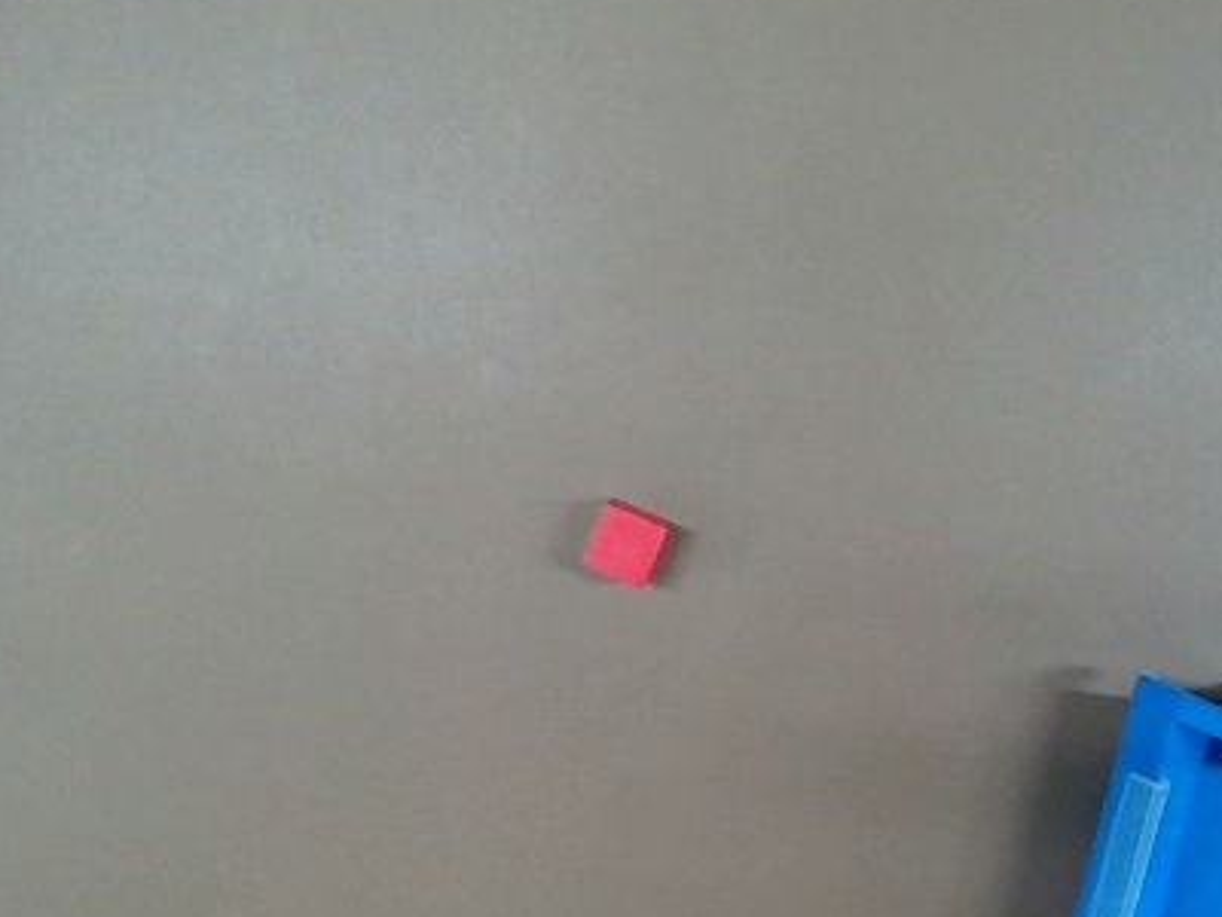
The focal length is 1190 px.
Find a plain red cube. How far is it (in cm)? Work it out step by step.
Position in the image: (627, 542)
Opposite edges: (612, 580), (640, 509)
Apparent size = sqrt((640 - 612)^2 + (580 - 509)^2) = 76 px
True size: about 4.0 cm
Distance from the camera = focal length * true size / apparent size = 1190 * 4.0 / 76 = 62.6 cm
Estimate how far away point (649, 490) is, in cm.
64.7
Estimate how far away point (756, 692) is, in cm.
66.2
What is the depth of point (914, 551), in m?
0.645
